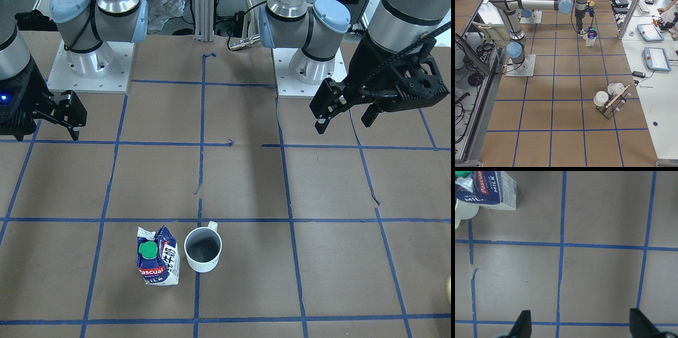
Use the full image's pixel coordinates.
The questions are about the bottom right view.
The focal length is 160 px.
(1) In the direction the fingers point, how far is the milk at x=490, y=190 ahead of the jaws?
Solution: 149 mm
(2) Before approaching the milk at x=490, y=190, how far must I move horizontally and vertically to be lined up?
Solution: Left 153 mm / up 162 mm
